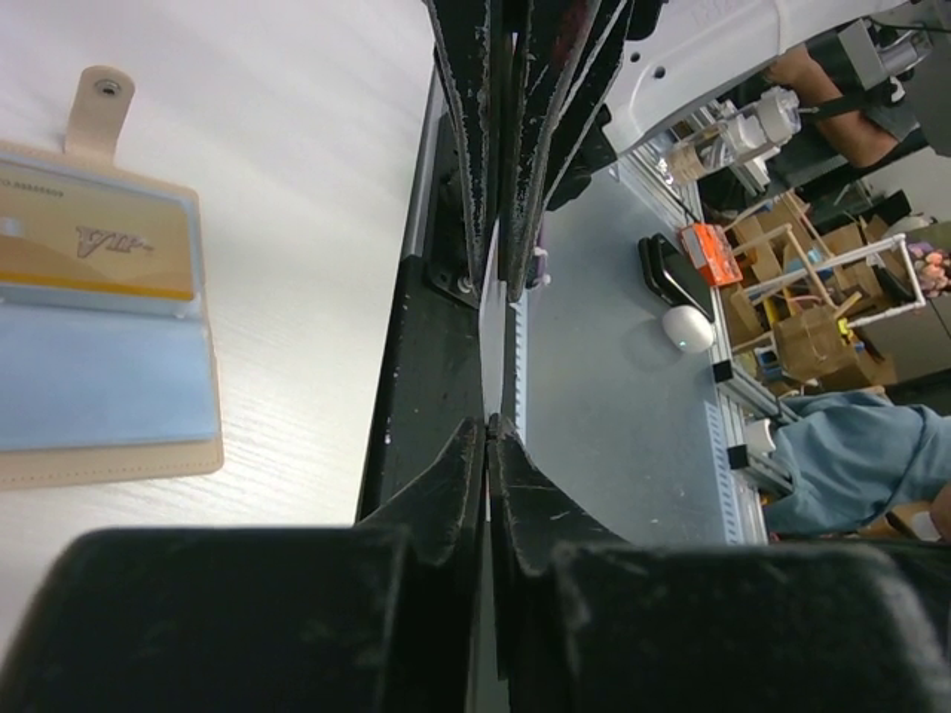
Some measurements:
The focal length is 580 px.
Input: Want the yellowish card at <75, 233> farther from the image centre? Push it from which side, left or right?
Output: right
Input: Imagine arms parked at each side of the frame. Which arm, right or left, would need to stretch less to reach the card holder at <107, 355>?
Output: left
